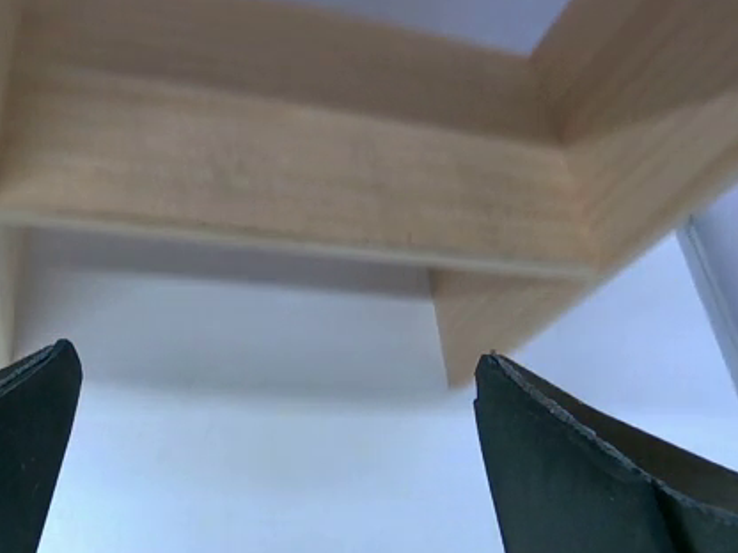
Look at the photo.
Q1. When you look at this picture and think about how far things are from the camera, which would you say is nearer, pixel (373, 126) or pixel (561, 334)?
A1. pixel (373, 126)

Q2. Now find how far pixel (398, 133) is from pixel (242, 507). No need to be exact. Say it as you would aloud.
A2. thirty centimetres

Q3. For this image, is pixel (300, 491) less than 30 centimetres away from the camera?
A3. no

Q4. Would you say pixel (199, 132) lies more than 52 centimetres from where the camera is?
A4. no

Q5. I want to know how far pixel (242, 507) is from the camera. No need to be exact. Say it as you would aloud.
A5. fifty-one centimetres

Q6. How far back from the lens is pixel (398, 133)? No need to be exact. Say it as you would aloud.
A6. forty-seven centimetres

Q7. Depth to pixel (733, 4), please. No need to be exact. Say it as you would aloud.
A7. forty centimetres

